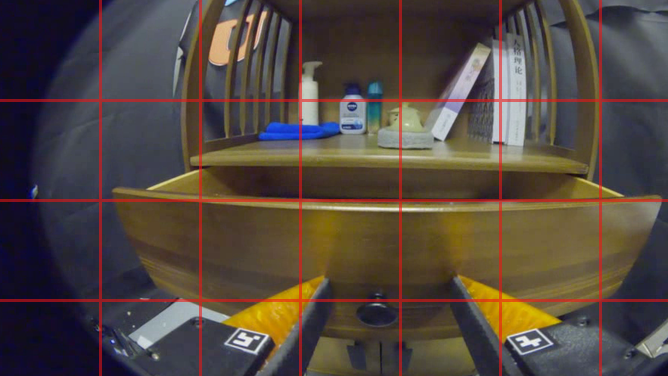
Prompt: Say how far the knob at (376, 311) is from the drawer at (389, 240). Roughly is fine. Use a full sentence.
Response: Taking depth into account, the knob at (376, 311) and the drawer at (389, 240) are 5cm apart.

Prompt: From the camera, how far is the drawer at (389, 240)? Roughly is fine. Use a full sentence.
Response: The photo places the drawer at (389, 240) at a depth of 13cm.

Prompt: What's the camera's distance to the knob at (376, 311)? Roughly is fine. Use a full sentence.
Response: Measured from the camera, the knob at (376, 311) is 13cm away.

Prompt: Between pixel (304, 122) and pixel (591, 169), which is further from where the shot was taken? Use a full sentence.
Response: Of pixel (591, 169) and pixel (304, 122), the one farther from the camera is pixel (304, 122).

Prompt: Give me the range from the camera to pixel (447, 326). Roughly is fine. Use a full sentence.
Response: Relative to the camera, pixel (447, 326) sits at a depth of 14cm.

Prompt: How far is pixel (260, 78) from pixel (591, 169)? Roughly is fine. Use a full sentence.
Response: The real-world distance between pixel (260, 78) and pixel (591, 169) is approximately 60cm.

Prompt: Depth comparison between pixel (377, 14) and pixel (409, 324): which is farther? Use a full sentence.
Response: As for pixel (377, 14) and pixel (409, 324), the farther away is pixel (377, 14).

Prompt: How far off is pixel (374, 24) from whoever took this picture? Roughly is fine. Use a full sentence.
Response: Pixel (374, 24) sits 47cm from the camera.

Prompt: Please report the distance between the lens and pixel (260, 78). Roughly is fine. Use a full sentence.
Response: The range from the camera to pixel (260, 78) is 44cm.

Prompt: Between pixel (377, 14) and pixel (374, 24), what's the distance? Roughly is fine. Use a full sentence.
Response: Pixel (374, 24) lies at a distance from pixel (377, 14) of about 3cm.

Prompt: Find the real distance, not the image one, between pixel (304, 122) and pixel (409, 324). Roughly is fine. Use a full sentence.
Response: Taking depth into account, pixel (304, 122) and pixel (409, 324) are 48cm apart.

